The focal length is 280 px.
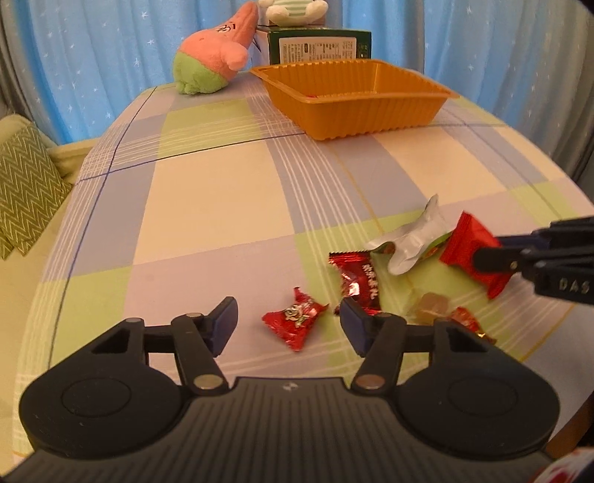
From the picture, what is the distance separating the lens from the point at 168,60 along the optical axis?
0.720 meters

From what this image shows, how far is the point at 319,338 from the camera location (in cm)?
17.6

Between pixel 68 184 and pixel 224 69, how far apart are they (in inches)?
35.99

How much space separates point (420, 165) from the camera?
1.032 feet

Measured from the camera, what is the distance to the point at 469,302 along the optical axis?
0.185 m

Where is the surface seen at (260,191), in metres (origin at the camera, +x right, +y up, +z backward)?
(-0.029, 0.045, -0.281)

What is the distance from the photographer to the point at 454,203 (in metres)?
0.266

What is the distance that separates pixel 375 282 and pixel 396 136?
266mm

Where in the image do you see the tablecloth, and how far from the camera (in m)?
(207,207), 0.266 m

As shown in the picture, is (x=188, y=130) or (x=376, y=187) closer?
(x=376, y=187)

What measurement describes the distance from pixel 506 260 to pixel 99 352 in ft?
0.761

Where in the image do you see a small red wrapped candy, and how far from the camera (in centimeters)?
[294, 323], 16.8 centimeters

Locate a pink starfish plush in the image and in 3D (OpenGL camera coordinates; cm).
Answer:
(213, 55), at (-14.6, 34.6, -44.0)

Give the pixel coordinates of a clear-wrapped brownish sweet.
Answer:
(433, 306)

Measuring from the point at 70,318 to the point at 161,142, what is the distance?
0.929ft

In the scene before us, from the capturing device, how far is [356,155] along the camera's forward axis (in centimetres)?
32.6

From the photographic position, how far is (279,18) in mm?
387

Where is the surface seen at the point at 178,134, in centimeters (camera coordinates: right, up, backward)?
(-16.8, 15.2, -37.8)

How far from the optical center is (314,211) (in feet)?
0.850

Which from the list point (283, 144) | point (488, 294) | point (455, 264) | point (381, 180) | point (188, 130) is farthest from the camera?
point (188, 130)

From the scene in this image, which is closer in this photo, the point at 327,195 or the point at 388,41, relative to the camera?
the point at 327,195
